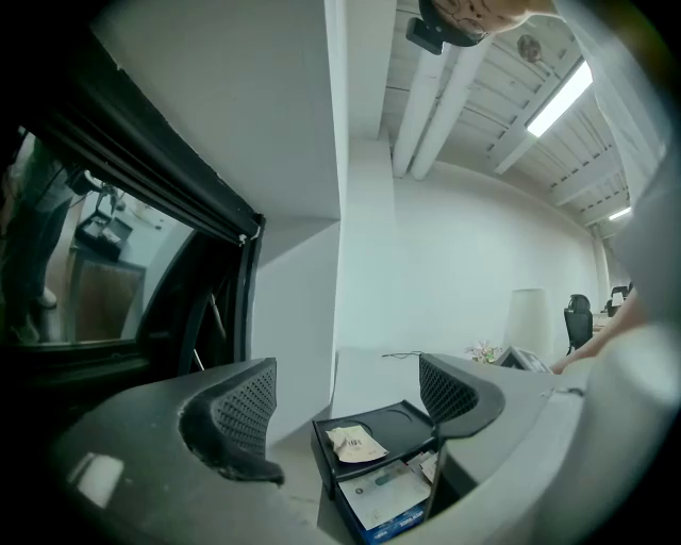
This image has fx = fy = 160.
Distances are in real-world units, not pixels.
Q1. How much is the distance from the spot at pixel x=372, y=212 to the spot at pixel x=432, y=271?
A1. 70cm.

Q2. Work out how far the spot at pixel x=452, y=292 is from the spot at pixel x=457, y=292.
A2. 5cm.

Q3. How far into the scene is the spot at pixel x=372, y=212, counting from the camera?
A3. 116cm.

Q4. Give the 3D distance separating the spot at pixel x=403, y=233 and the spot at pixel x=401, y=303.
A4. 60cm.

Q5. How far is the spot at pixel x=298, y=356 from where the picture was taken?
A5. 46cm.

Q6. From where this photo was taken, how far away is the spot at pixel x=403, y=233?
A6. 131cm.

